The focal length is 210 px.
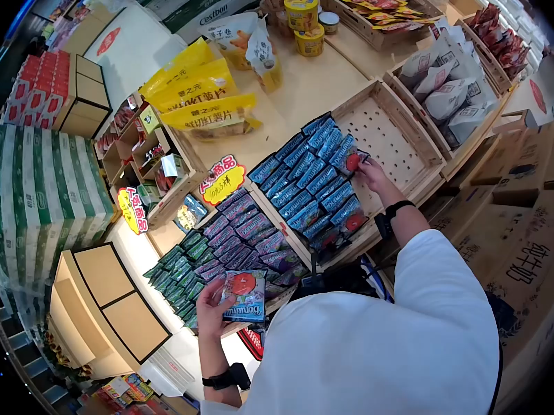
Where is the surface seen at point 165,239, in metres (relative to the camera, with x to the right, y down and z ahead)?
(-0.491, 0.141, 0.841)

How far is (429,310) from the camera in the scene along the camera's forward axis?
0.194m

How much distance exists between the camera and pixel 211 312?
421 millimetres

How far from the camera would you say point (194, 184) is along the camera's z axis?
0.777 m

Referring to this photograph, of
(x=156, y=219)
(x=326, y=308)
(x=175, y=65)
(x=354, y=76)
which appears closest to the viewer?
(x=326, y=308)

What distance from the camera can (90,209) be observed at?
1169mm

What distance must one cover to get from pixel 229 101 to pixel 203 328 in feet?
2.019

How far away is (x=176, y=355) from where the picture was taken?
159.0 centimetres

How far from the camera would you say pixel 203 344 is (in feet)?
1.278

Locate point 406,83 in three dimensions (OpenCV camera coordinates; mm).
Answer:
(464, -445, 558)

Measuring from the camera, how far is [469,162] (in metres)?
0.725

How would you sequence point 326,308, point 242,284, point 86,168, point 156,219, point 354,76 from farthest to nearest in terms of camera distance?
point 86,168
point 156,219
point 354,76
point 242,284
point 326,308

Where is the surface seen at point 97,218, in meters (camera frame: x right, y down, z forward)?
(-1.445, 0.093, 1.256)

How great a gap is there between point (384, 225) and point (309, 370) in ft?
1.330

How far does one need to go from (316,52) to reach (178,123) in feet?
1.958

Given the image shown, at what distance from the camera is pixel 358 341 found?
224 millimetres

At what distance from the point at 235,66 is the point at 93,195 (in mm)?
1518

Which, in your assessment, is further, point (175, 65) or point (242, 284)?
point (175, 65)

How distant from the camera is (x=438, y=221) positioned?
649mm

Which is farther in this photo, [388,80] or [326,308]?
[388,80]

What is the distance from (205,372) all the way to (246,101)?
2.397 feet

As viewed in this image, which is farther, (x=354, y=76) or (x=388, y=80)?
(x=354, y=76)

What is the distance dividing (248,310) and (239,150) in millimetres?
574
